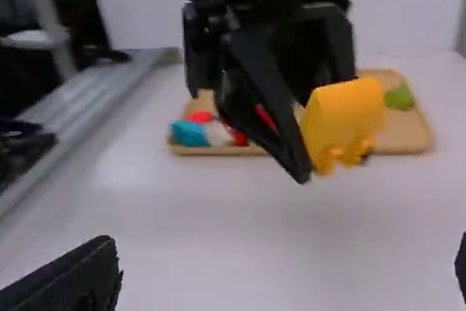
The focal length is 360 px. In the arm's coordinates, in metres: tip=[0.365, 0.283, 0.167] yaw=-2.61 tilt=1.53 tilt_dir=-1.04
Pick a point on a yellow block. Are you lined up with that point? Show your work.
Yellow block: at (341, 121)
Where the gripper would land if lowered straight down: below the picture
Gap right in the picture ≈ 0.022 m
Gap up in the picture ≈ 0.065 m
Picture right, in the arm's axes = (cos(yaw), sin(yaw)) = (cos(-2.61), sin(-2.61)) = (-0.862, -0.507)
Picture up, in the arm's axes = (-sin(yaw), cos(yaw)) = (0.507, -0.862)
Move = gap right × picture right + gap up × picture up = 0.022 × (-0.862, -0.507) + 0.065 × (0.507, -0.862) = (0.014, -0.067) m
New position = tip + move = (0.365, 0.283) + (0.014, -0.067) = (0.379, 0.216) m
Distance to move = √(0.014² + (-0.067)²) = 0.068 m
Lined up (within 0.02 m)? 0.068 ≥ 0.02, so no
